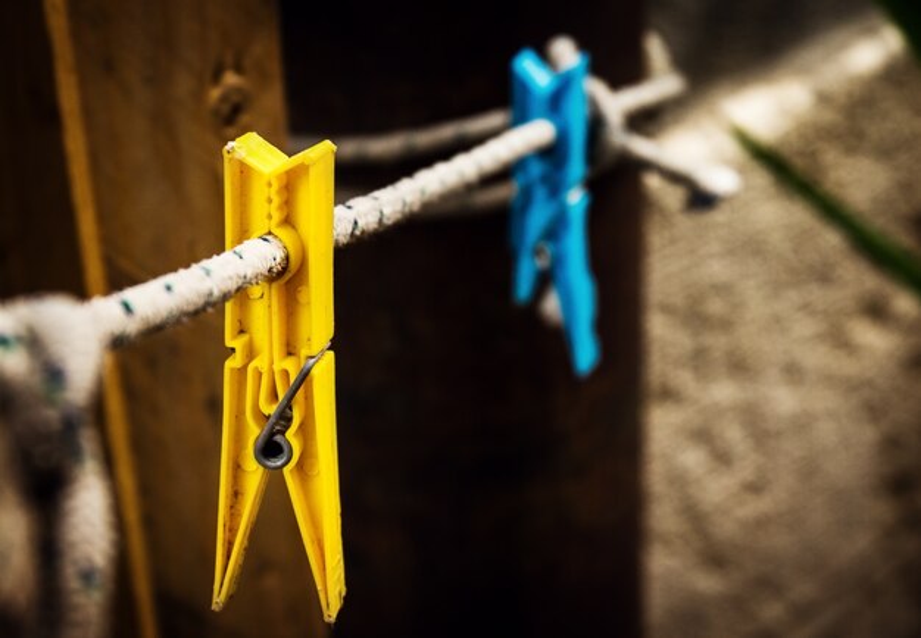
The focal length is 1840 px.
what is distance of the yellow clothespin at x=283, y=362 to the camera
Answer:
29.5 centimeters
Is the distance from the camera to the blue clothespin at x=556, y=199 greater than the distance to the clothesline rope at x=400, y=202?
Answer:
Yes
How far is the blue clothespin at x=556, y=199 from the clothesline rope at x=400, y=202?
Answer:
7.8 centimeters
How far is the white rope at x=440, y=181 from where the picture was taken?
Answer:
34.0 centimeters
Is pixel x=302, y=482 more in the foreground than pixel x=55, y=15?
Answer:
Yes
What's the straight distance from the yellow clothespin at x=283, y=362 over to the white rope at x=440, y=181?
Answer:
6.1 centimeters
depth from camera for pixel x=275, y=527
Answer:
43.8 centimeters
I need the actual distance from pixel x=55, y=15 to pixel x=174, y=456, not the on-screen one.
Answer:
11.2 centimeters
